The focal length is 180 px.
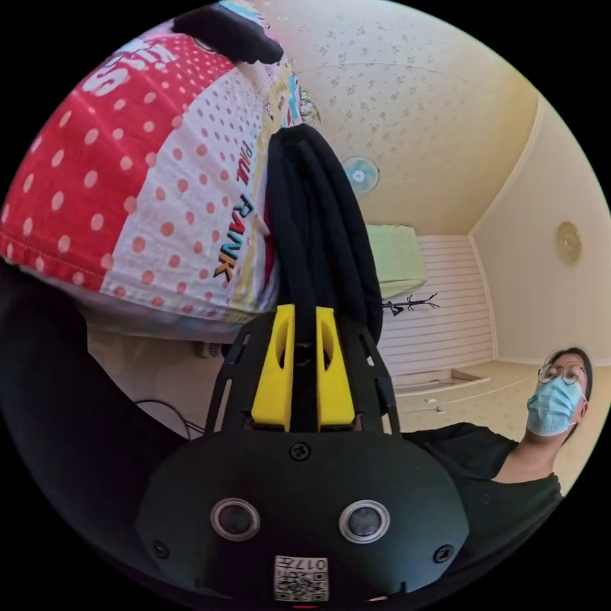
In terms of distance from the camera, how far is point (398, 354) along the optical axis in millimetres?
2286

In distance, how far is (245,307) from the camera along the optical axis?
0.207 m

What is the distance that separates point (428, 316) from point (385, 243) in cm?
118.9

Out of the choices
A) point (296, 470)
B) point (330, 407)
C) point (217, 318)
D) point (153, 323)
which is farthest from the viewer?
point (217, 318)

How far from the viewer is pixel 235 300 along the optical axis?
18.7 cm

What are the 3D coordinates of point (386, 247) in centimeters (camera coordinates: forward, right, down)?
(222.0, 104.6, -89.6)

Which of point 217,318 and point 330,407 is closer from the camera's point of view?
point 330,407

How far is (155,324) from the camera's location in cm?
12.6

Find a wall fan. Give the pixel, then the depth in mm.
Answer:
(361, 173), 1353 mm

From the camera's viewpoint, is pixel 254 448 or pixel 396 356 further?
pixel 396 356

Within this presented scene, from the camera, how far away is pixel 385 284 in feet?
7.323

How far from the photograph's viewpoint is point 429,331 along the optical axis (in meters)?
2.185

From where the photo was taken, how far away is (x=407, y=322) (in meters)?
2.286

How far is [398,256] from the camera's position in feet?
7.162

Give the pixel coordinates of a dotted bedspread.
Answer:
(127, 172)

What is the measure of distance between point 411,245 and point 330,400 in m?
2.711

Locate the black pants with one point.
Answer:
[321, 235]

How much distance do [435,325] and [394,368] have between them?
0.840 metres

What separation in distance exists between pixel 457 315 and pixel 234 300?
292.0 centimetres

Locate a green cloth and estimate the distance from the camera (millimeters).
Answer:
[398,258], 2183 millimeters

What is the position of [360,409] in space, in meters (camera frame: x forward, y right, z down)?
(0.064, 0.020, 0.038)
